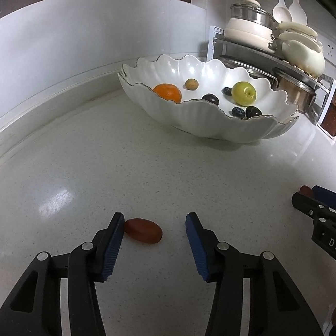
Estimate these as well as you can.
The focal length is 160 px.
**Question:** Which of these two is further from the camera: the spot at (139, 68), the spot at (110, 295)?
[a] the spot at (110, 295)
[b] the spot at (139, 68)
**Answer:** [b]

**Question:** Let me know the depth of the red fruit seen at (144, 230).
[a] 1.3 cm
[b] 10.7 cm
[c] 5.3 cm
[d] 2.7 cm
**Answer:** [b]

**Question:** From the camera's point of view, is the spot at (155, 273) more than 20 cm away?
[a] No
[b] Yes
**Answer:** [a]

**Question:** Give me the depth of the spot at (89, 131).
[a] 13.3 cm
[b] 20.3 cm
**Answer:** [b]

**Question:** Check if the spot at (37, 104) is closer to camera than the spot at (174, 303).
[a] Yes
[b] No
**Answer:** [b]

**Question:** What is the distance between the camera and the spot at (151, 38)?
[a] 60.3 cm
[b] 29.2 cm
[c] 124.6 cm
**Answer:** [b]

